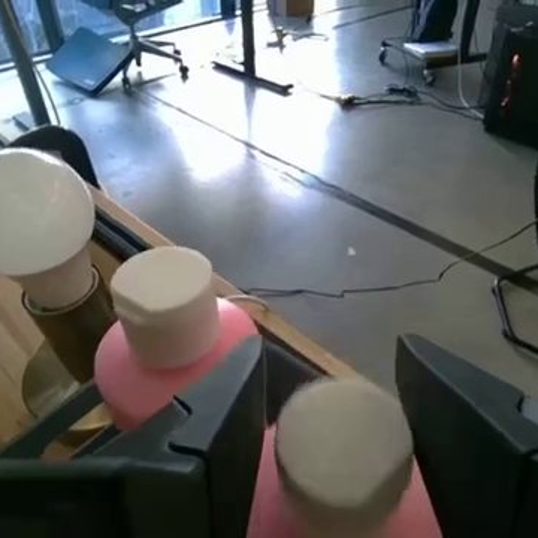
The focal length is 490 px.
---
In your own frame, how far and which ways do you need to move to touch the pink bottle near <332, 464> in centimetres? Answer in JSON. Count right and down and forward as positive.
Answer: {"right_cm": -0.4, "down_cm": 0.2, "forward_cm": -3.3}
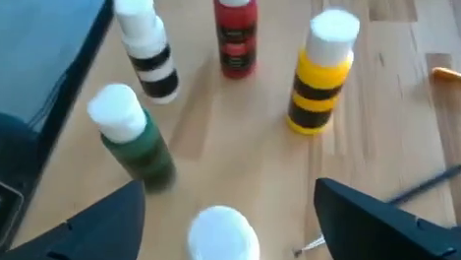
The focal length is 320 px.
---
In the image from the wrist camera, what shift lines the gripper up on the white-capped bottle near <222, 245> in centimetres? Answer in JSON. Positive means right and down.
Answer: {"right_cm": -0.4, "down_cm": 3.1}
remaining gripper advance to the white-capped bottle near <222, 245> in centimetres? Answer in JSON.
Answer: {"estimate_cm": 0.9}
